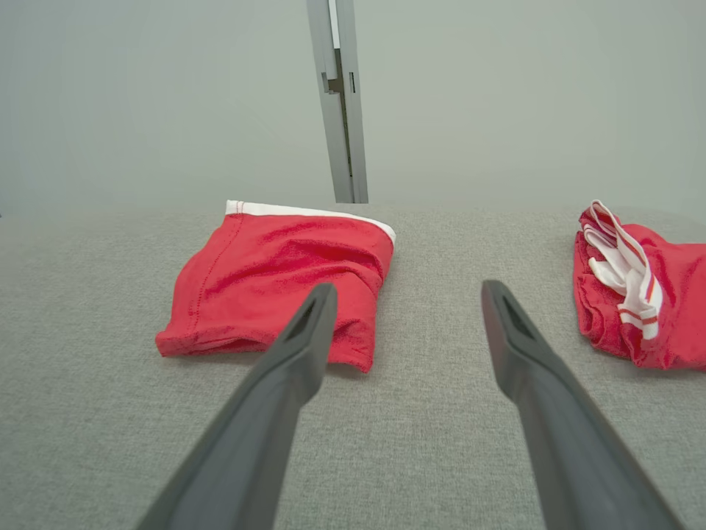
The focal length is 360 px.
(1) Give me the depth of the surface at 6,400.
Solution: 26.2 centimeters
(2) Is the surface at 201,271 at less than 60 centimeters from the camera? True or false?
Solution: True
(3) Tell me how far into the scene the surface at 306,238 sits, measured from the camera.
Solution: 29.7 centimeters
